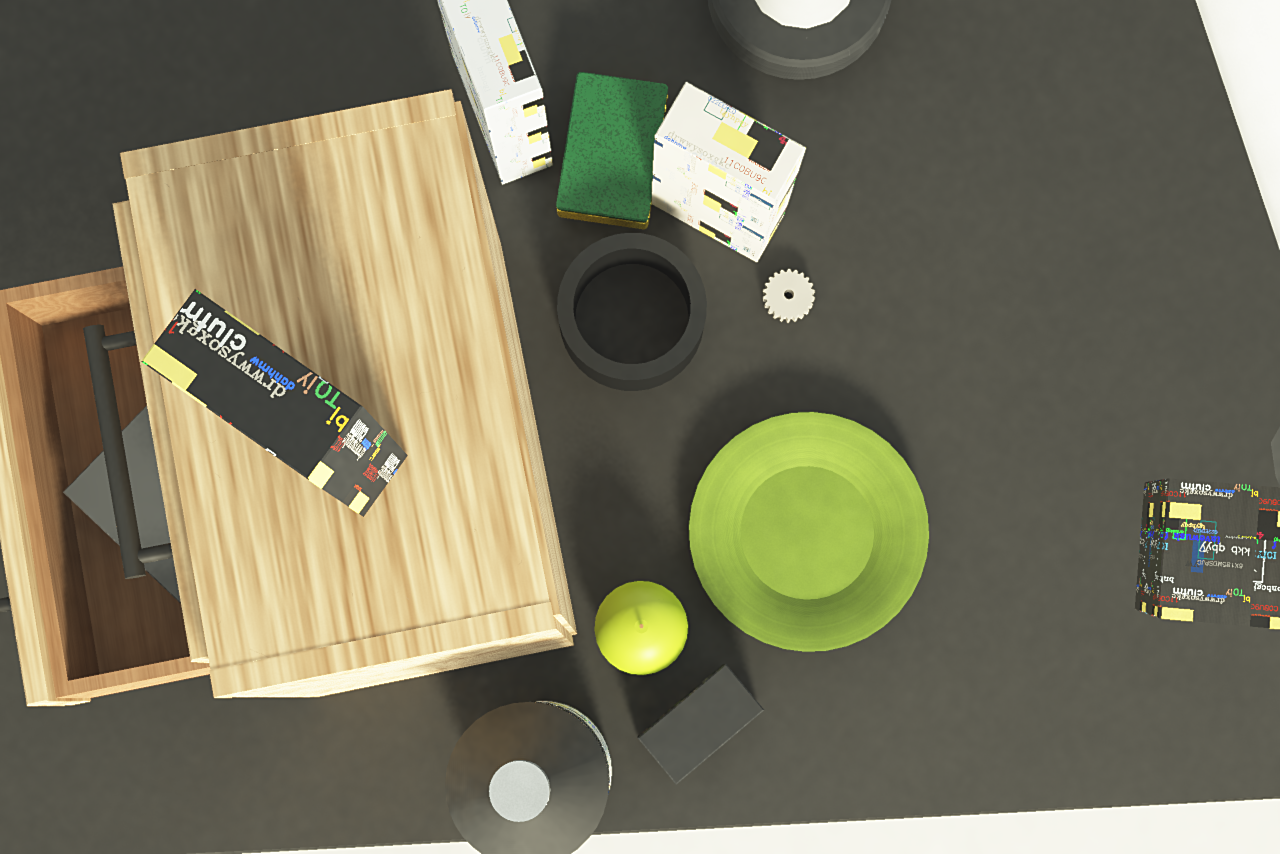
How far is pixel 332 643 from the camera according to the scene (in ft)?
3.323

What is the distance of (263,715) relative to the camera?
1342mm

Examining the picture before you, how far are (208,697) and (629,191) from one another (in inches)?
16.97

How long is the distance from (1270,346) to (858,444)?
28.7cm

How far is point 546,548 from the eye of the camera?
1.019 meters

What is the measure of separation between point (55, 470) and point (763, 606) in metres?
0.453

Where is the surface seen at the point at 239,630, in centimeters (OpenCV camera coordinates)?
(-19.7, 10.0, 101.3)

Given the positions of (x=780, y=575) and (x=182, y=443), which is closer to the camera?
(x=182, y=443)

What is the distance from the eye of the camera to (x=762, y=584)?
1.350 metres

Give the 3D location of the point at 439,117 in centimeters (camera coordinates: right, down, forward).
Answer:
(-10.2, -15.7, 104.7)

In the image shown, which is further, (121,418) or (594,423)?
(594,423)

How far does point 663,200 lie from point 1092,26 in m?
0.322

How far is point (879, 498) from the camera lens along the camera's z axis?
1354 mm

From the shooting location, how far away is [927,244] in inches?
54.51

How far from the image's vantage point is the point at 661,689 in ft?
4.414

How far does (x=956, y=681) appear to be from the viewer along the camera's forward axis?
1347 mm

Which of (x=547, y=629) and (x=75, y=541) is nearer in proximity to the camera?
(x=547, y=629)

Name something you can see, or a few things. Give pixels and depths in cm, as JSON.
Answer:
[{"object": "gear", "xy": [795, 289], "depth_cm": 137.0}]
